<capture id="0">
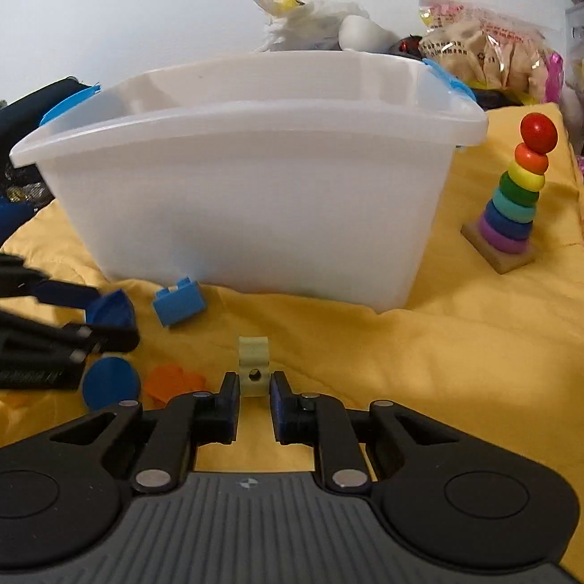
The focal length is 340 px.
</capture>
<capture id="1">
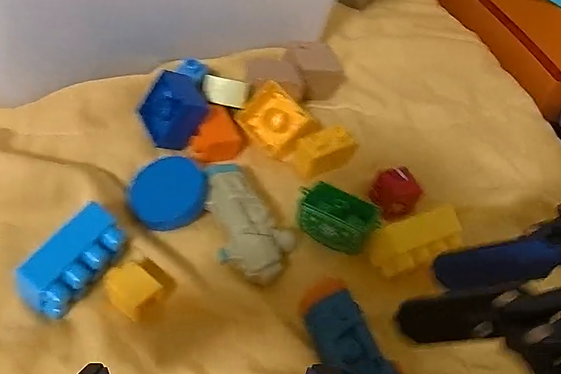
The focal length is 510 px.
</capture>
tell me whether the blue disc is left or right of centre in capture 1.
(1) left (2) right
(1) left

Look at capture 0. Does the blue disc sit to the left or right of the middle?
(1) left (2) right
(2) right

